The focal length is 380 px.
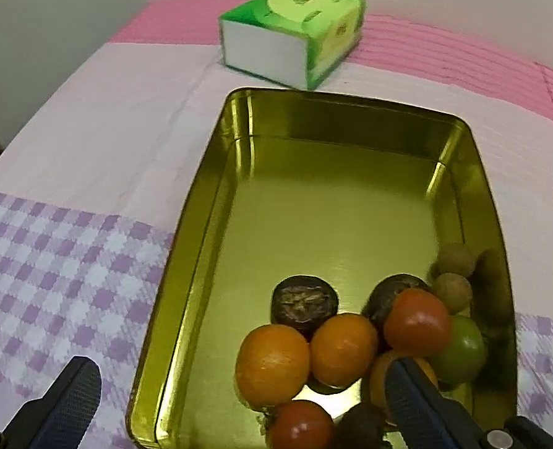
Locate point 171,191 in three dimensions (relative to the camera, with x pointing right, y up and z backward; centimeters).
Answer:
(-7.6, 2.5, -26.8)

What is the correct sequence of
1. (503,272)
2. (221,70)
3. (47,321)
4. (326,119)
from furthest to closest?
1. (221,70)
2. (326,119)
3. (47,321)
4. (503,272)

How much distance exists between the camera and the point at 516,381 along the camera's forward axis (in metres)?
0.142

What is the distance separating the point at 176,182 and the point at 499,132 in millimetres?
301

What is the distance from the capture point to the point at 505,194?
273 millimetres

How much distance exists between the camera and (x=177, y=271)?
0.629 ft

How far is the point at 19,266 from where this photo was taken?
23.2 centimetres

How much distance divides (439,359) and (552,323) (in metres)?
0.115

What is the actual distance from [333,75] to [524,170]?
0.204 m

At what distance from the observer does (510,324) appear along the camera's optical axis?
0.530 ft

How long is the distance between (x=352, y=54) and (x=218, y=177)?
9.54 inches

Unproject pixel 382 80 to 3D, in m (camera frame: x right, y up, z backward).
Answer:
(0.109, 0.147, -0.358)

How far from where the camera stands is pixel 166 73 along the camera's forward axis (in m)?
0.364

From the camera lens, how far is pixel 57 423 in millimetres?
70

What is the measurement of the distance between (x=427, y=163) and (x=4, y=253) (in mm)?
338

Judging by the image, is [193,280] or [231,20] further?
[231,20]

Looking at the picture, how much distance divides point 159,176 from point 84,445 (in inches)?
7.67

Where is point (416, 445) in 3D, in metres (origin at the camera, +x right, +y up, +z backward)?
(0.039, -0.057, -0.084)

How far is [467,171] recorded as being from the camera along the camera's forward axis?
0.243 m

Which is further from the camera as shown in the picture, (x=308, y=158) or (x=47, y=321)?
(x=308, y=158)

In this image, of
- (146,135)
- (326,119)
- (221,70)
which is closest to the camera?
(326,119)

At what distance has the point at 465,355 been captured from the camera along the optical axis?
16.9 centimetres

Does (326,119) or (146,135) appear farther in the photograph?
(146,135)
